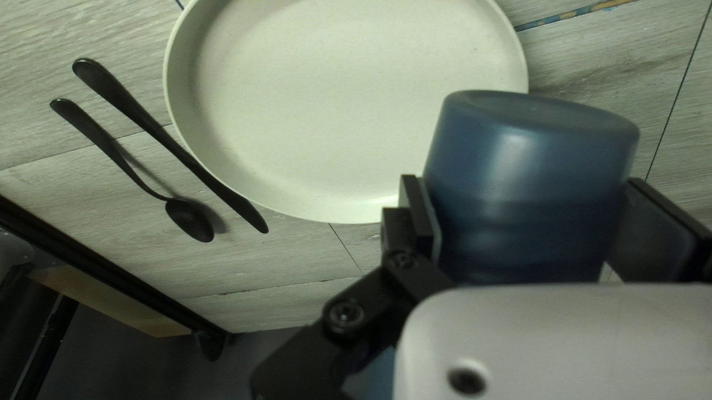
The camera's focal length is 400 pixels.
How far into the scene is the point at <336, 48>, counting from the camera? Reply in plain English.
The camera sees the point at <336, 48> at a depth of 266 millimeters.
Work out which of the point at <291, 60> and the point at <114, 143> is closer to the camera. Reply in plain English.
Measured from the camera, the closer of the point at <291, 60> and the point at <114, 143> is the point at <291, 60>.
what is distance of the point at <304, 38> to the camera
Reply in plain English.
The point at <304, 38> lies at roughly 262 millimeters from the camera.
camera to the point at <204, 134> distance pls
Reply in plain English.
The camera is separated from the point at <204, 134> by 319 millimeters.
Is the point at <579, 140> at less than 50 millimeters from the camera? Reply YES or NO.
NO
Camera-to-point at <349, 56> range? Reply in plain English.
The z-distance from the camera to the point at <349, 56> is 271 millimeters.
